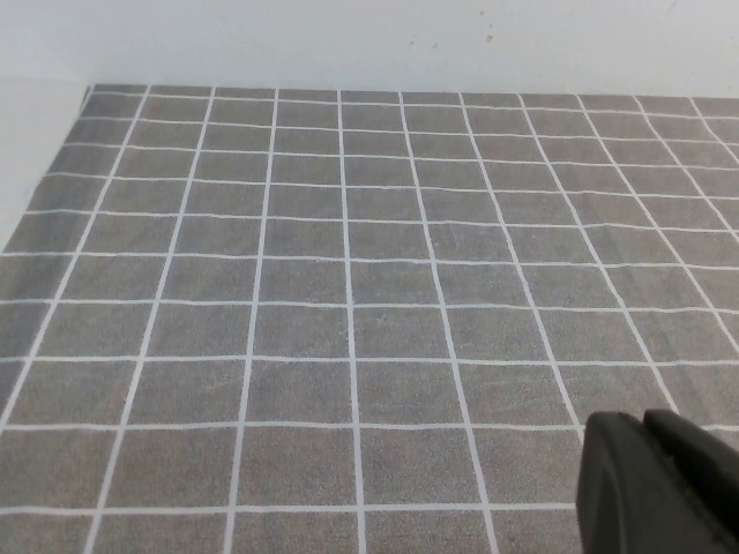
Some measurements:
From where the picture was taken, the surface at <296, 167> is about 48.6 centimeters away.
The surface at <77, 82> appears at a camera distance of 56.3 centimeters.
The surface at <330, 195> is at a depth of 46.0 centimeters.
In camera coordinates, the surface at <79, 305> has a depth of 35.5 centimeters.
Seen from the camera, the surface at <670, 532> lies at a depth of 7.6 centimeters.
The real-world distance between the surface at <330, 195> and the surface at <79, 305> is approximately 17.5 centimeters.
The surface at <670, 532> and the surface at <696, 194> are 47.7 centimeters apart.
Measured from the camera, the farther of the surface at <116, 302> and the surface at <696, 194> is the surface at <696, 194>.
